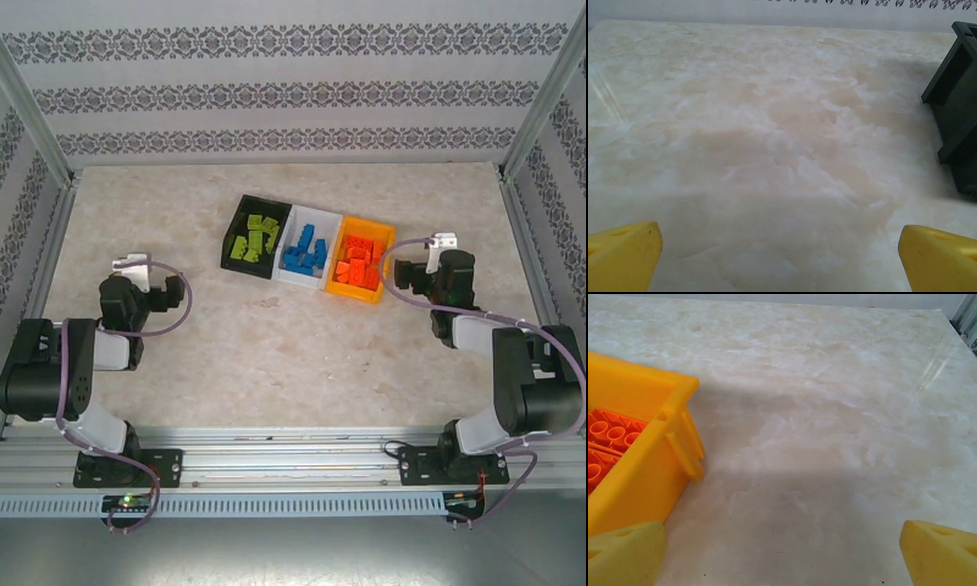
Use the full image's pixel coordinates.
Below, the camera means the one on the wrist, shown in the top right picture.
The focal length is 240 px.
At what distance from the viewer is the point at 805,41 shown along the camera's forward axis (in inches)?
14.39

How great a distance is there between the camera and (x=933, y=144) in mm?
230

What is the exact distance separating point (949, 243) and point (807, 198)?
0.115 metres

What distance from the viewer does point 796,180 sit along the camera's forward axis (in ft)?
0.639

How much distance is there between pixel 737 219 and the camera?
0.169 meters

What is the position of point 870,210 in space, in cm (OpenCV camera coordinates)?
(7.0, 4.7, 18.0)

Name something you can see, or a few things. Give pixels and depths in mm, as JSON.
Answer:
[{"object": "matt black bin", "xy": [955, 103], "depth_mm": 223}]

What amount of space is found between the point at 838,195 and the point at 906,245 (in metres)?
0.098

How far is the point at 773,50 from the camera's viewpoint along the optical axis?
342 millimetres

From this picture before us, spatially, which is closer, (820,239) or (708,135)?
(820,239)

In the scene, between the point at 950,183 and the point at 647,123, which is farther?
the point at 647,123

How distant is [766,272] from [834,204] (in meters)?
0.069

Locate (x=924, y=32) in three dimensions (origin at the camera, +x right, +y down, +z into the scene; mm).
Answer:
(258, -204, 418)

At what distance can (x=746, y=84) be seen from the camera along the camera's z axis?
0.924 ft

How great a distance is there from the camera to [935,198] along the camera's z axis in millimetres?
189

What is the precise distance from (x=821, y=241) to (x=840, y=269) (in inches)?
0.79

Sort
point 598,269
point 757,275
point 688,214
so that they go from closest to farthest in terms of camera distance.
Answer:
point 598,269 < point 757,275 < point 688,214

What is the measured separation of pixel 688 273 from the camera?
14.4cm
